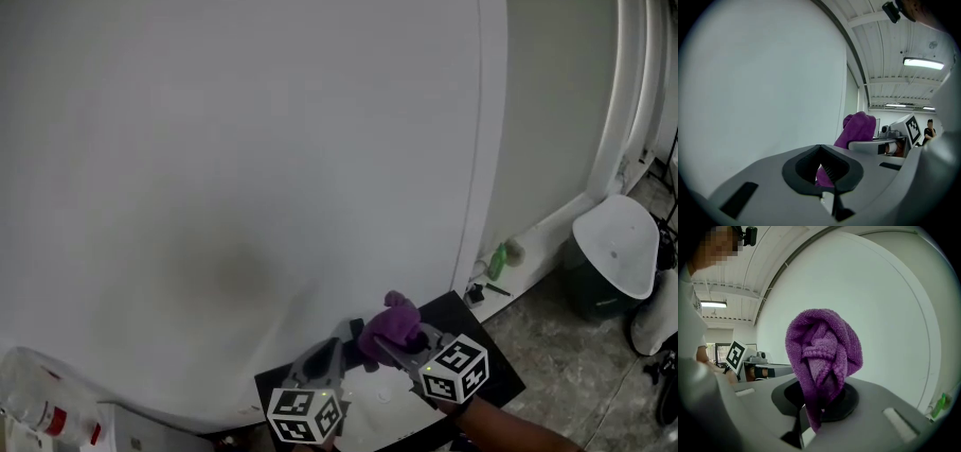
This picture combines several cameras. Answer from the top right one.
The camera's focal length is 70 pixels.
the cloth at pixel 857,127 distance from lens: 12.5 centimeters
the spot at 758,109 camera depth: 17.3 centimeters
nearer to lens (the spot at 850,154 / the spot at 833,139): the spot at 850,154
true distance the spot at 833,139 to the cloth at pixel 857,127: 46.6 centimeters
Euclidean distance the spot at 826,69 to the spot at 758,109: 45.9 centimeters
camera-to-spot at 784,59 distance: 21.8 centimeters
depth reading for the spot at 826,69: 42.0 centimeters
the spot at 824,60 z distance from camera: 40.1 centimeters
